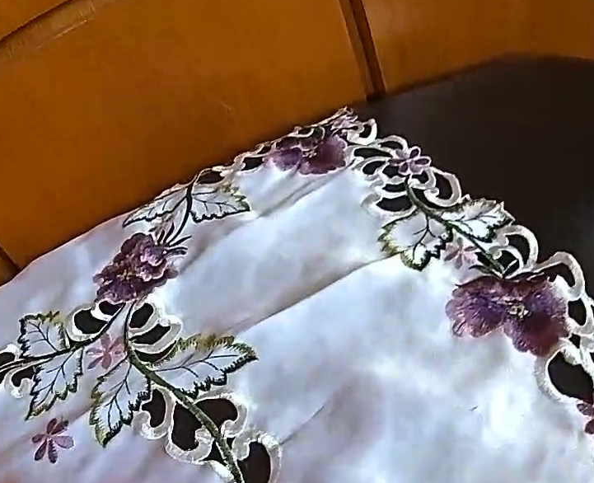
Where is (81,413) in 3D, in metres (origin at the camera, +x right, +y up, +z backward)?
(-0.117, -0.091, -0.246)

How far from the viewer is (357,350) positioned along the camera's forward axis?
0.234 metres

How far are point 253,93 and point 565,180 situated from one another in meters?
0.260

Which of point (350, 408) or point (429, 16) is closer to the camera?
point (350, 408)

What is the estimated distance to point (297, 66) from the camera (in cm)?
43.4

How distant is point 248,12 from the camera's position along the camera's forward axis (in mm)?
392

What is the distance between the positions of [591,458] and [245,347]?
0.174 metres

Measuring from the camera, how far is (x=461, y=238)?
10.79 inches

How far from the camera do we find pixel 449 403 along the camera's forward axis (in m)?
0.204

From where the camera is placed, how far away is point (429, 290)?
0.826ft

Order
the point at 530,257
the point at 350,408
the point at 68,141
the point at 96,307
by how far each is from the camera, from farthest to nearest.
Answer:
the point at 68,141, the point at 96,307, the point at 530,257, the point at 350,408

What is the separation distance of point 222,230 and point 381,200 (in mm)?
103

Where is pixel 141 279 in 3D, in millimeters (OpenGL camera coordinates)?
(-98, -22, -311)

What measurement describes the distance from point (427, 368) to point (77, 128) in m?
0.321

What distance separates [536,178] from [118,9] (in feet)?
1.036

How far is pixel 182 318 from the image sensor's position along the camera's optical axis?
0.278 metres

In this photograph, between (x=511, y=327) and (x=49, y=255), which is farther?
(x=49, y=255)

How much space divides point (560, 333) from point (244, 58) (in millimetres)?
320

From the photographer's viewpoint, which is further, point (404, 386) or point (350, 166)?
point (350, 166)

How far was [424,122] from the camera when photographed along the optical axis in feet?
1.226

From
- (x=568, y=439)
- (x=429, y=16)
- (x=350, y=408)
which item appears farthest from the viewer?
(x=429, y=16)

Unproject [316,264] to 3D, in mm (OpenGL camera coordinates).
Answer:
(11, -13, -284)

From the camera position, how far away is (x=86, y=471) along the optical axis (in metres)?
0.217
